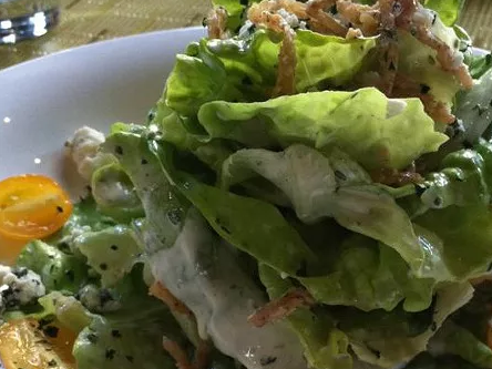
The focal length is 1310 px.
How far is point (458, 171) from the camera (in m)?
0.350
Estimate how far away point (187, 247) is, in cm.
36.5
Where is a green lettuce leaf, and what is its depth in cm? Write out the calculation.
Location: (329, 125)
Opposite edges: (198, 116), (447, 139)
Span in pixels = √((447 - 198)² + (139 - 116)²) = 250 px
Physical span ≈ 6.5 cm
Depth = focal length · physical span / span in pixels = 1310 · 6.5 / 250 = 34.1 cm
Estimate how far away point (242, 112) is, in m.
0.344
